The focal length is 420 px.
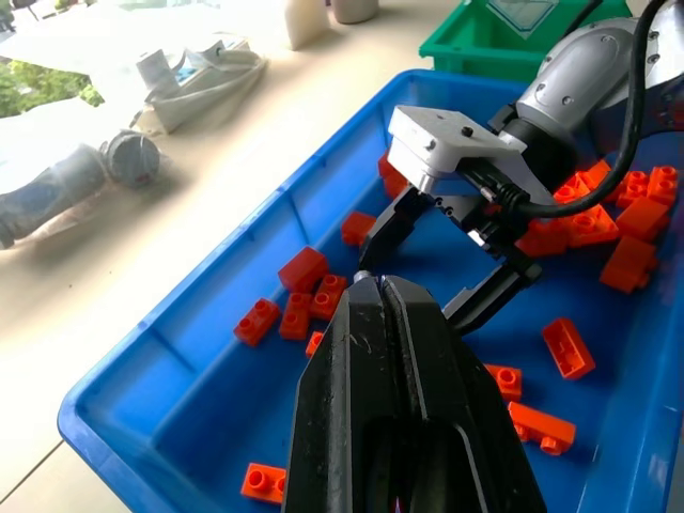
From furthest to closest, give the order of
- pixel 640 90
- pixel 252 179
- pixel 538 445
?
pixel 252 179 > pixel 538 445 > pixel 640 90

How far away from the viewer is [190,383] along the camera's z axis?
9.67 inches

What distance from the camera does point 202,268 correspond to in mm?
235

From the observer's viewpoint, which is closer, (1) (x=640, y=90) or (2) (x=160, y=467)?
(1) (x=640, y=90)

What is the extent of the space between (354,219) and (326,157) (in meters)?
0.047

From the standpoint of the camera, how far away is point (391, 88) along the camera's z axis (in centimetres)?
32.9

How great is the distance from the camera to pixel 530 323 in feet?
0.769

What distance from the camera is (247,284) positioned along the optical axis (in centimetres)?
26.2

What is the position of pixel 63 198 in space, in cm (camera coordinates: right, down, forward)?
(-23.9, -5.2, 36.5)

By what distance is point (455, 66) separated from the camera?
1.092 feet

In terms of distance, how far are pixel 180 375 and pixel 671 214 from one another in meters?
0.311

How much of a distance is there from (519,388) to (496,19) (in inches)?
13.86

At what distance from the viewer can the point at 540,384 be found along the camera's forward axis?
0.695ft

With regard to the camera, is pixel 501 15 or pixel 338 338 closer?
pixel 338 338

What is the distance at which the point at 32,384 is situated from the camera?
0.886 ft

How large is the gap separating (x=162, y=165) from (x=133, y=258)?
126 mm

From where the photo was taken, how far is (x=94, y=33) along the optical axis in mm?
409

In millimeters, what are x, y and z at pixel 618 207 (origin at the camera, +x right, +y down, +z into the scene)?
(185, -33, 276)

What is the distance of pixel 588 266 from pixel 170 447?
261 millimetres

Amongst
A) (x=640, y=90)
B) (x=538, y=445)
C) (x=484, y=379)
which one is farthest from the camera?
(x=538, y=445)

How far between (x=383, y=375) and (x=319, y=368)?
12mm

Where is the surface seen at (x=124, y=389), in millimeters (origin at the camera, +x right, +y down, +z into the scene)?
(-109, 67, 213)

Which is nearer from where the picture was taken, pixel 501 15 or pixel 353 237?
pixel 353 237
